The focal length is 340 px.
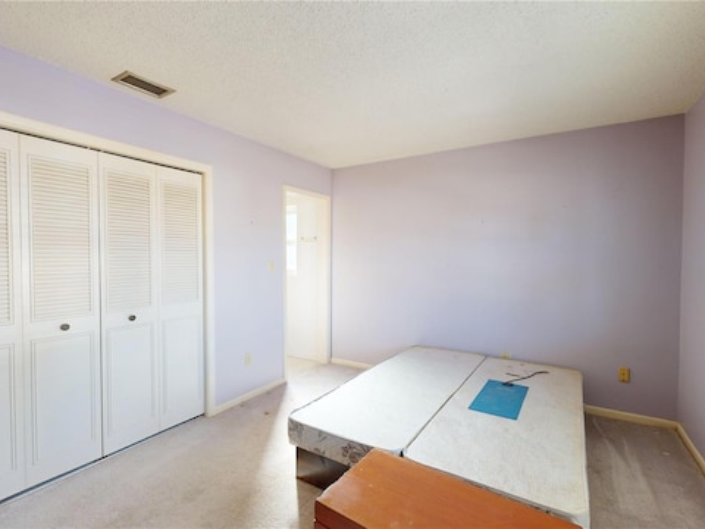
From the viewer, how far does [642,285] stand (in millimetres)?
2698

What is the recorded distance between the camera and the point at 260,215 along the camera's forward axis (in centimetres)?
327

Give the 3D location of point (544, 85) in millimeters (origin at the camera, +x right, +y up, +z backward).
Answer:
(1223, 1135, -2157)

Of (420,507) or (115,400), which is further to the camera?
(115,400)

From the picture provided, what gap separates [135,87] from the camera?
2.19 meters

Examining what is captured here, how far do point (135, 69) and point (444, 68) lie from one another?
5.87 feet

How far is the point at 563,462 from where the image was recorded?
64.4 inches

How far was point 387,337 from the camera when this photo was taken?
3.90 m

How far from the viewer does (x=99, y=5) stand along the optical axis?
4.93 ft

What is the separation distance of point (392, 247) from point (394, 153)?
101 centimetres

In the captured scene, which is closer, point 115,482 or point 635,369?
point 115,482

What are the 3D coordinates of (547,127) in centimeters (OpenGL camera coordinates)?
(163, 115, -283)

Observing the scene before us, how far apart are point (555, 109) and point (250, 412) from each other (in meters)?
3.40

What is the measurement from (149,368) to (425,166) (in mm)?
3102

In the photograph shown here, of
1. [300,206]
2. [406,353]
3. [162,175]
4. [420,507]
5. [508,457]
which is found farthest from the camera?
[300,206]

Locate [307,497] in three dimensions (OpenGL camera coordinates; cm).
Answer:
(-25, -130, -191)

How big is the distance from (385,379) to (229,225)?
186cm

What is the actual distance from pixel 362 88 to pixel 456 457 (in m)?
2.19

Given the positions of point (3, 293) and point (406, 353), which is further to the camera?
point (406, 353)

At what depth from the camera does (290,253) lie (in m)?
4.69

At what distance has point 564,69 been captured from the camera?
77.4 inches

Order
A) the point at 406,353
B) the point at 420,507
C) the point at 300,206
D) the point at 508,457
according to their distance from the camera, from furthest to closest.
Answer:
the point at 300,206 > the point at 406,353 > the point at 508,457 > the point at 420,507

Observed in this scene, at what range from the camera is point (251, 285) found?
3.23 meters
